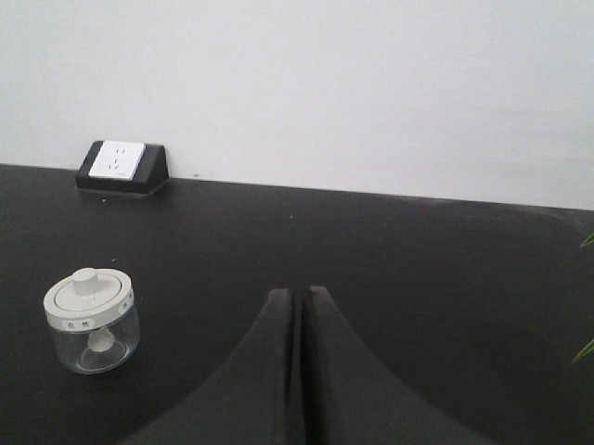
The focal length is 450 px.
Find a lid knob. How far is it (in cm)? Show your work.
Pixel: (85, 280)
Edges: (82, 268), (89, 293)
Size in pixels = sqrt((89 - 82)**2 + (293 - 268)**2) = 26 px
Physical size ~ 2.6 cm
Distance from the camera = focal length * physical size / size in pixels = 450 * 2.6 / 26 = 45.0 cm
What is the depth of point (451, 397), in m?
0.438
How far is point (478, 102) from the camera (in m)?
0.767
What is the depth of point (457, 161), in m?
0.819
